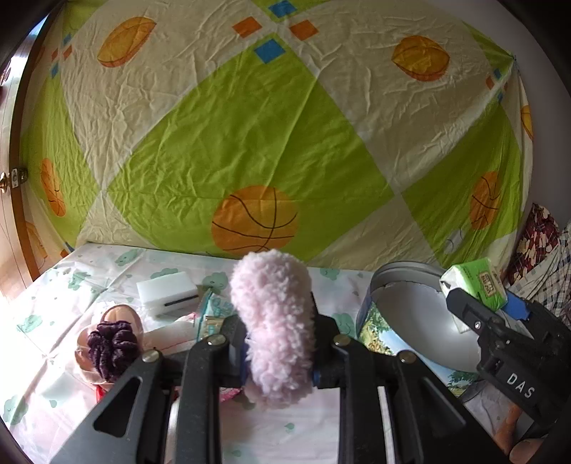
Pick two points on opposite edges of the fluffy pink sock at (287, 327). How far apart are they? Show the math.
Real span: about 2.7 cm
Edges: (247, 330), (313, 326)
Apparent span = sqrt((313 - 247)^2 + (330 - 326)^2) = 66 px
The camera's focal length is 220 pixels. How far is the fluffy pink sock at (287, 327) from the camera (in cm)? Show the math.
Depth = focal length * real span / apparent span = 220 * 2.7 / 66 = 9.0 cm
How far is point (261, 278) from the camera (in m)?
0.093
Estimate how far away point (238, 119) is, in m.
0.282
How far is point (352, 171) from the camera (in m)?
0.322
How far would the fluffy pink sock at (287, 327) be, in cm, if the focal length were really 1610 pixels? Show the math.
Depth = focal length * real span / apparent span = 1610 * 2.7 / 66 = 65.9 cm
